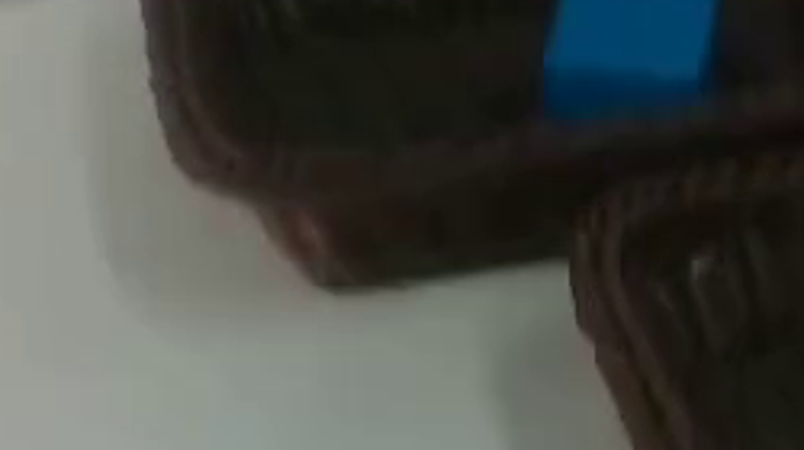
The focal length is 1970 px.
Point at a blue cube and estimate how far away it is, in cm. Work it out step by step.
Position in the image: (628, 49)
Endpoints: (550, 38), (710, 54)
Apparent size = √((710 - 550)² + (54 - 38)²) = 161 px
Physical size ≈ 5.0 cm
Distance from the camera = focal length × physical size / apparent size = 1970 × 5.0 / 161 = 61.2 cm
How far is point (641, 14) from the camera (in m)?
0.621
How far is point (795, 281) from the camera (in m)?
0.583
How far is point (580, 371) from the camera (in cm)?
60.0
